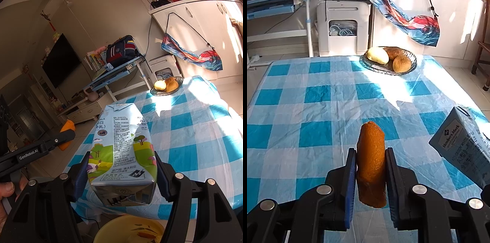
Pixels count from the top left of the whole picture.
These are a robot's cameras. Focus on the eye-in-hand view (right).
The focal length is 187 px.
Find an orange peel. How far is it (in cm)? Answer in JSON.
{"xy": [371, 164], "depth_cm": 10.2}
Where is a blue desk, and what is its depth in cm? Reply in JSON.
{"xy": [262, 6], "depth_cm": 86.2}
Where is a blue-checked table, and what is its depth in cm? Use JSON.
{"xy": [314, 103], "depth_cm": 35.5}
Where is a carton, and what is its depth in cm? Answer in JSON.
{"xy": [478, 155], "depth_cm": 12.4}
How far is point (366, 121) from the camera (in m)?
0.328
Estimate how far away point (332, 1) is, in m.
1.061
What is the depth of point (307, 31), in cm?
118.3
